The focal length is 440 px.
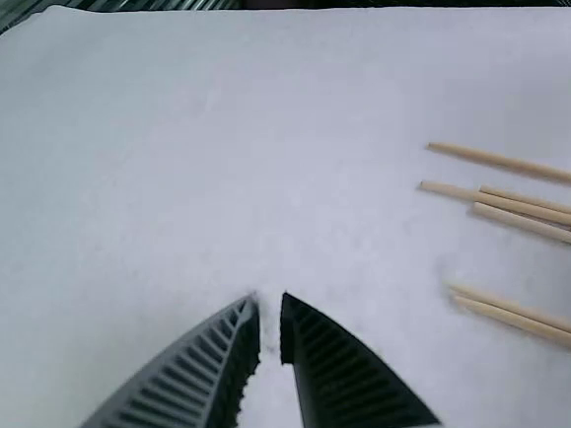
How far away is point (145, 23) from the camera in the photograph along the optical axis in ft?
1.546

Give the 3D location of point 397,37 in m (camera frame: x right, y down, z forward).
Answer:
(0.097, -0.151, 0.388)

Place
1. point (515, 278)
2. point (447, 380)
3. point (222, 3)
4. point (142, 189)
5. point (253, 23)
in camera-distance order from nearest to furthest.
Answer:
point (447, 380) → point (515, 278) → point (142, 189) → point (253, 23) → point (222, 3)

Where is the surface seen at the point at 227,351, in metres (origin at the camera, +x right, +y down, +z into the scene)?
(-0.014, 0.033, 0.106)

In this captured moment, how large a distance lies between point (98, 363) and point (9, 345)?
0.189 ft

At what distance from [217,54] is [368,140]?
0.183m

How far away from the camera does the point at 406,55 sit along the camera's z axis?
0.370 m

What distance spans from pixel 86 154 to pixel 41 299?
0.414 feet

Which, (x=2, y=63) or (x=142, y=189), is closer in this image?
(x=142, y=189)

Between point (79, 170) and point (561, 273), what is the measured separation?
0.320 metres

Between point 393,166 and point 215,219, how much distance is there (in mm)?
122

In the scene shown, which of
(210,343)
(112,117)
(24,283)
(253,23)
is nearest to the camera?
(210,343)

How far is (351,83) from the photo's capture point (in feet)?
1.169

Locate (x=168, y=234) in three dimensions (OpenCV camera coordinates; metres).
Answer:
(-0.075, 0.013, 0.283)

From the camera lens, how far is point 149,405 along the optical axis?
0.088 m

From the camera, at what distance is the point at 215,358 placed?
4.16 inches

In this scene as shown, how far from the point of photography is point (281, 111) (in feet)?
1.135

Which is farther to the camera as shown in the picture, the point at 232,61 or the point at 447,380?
the point at 232,61

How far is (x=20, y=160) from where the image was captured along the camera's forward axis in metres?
0.352

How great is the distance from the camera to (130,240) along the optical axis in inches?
11.18

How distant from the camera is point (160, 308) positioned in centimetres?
24.9

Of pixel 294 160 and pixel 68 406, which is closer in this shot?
pixel 68 406

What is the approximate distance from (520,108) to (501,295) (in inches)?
5.93
